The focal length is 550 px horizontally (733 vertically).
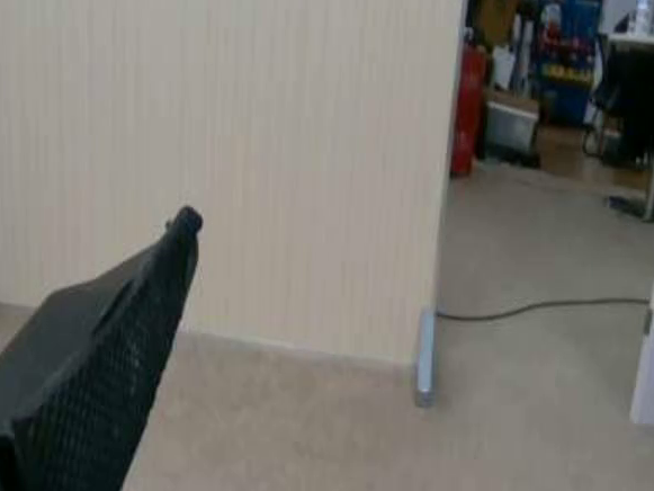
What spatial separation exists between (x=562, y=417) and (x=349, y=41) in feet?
2.326

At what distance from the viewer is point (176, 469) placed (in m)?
0.869

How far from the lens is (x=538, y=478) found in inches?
35.41

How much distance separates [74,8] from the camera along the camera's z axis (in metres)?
1.142

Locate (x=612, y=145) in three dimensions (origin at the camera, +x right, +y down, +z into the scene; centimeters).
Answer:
(250.9, -65.8, 456.4)

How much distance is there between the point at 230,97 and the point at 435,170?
0.427 meters

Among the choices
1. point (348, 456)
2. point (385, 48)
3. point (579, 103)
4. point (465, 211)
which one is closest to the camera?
point (348, 456)

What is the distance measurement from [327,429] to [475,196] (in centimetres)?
187.2

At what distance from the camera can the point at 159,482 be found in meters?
0.843

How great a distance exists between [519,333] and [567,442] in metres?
0.407

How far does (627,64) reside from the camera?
13.311ft

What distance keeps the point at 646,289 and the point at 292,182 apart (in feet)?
4.395

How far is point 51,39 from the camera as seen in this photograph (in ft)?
3.802

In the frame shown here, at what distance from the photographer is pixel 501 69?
421.6cm

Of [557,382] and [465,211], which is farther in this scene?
[465,211]

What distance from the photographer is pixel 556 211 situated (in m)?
2.612

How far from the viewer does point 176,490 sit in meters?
0.831

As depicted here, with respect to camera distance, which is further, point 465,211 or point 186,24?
point 465,211

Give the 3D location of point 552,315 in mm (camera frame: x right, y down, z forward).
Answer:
(643, 152, 1505)

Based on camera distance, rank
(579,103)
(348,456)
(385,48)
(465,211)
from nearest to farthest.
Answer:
(348,456) → (385,48) → (465,211) → (579,103)

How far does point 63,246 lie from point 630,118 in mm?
4361

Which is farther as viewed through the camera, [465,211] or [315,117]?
[465,211]

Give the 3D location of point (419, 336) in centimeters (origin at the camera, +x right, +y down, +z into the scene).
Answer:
(19.7, 14.4, 114.9)
